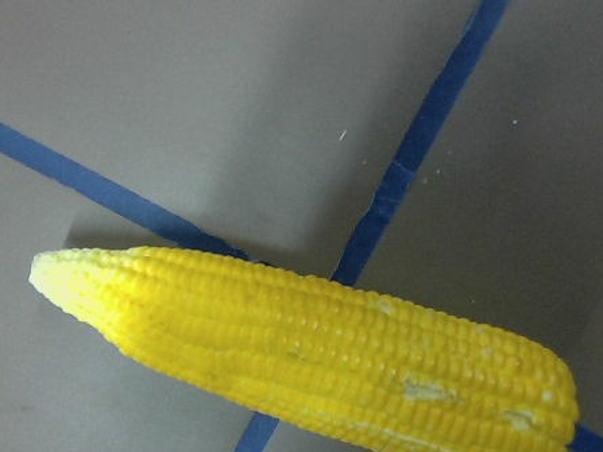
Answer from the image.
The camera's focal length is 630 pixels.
Q1. How far into the scene is the spot at (216, 412), counting from the camera in centimeters?
A1. 24.0 centimetres

Q2. Give the depth of the corn seen at (309, 355) relative to the camera. Report lengths in centimeters.
A2. 18.9 centimetres

Q3. Give the depth of the spot at (375, 375) relative to the camera. Report lengths in centimeters.
A3. 18.9 centimetres

